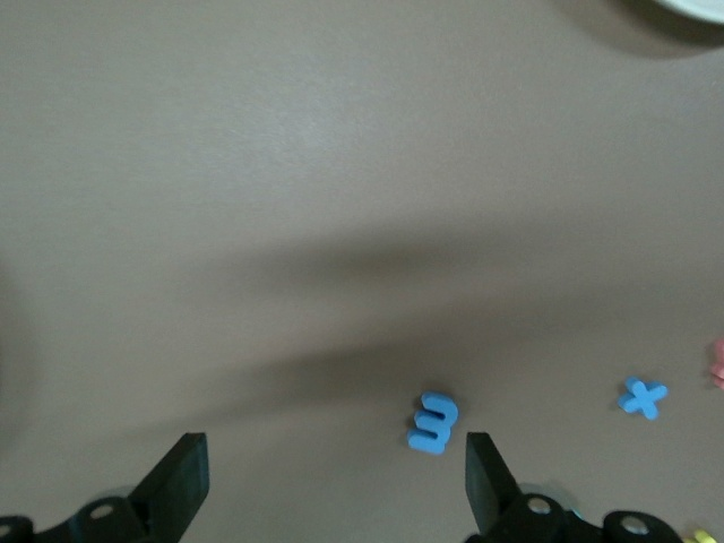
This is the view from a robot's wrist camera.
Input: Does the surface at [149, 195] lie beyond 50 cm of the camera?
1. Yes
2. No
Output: 2
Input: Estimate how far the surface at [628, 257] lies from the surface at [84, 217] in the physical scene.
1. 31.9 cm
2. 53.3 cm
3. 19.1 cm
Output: 1
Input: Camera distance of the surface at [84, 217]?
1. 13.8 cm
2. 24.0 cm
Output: 2
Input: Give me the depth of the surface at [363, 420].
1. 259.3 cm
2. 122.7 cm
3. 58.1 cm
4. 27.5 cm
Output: 4
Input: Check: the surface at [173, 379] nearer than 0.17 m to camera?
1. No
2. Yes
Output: 1
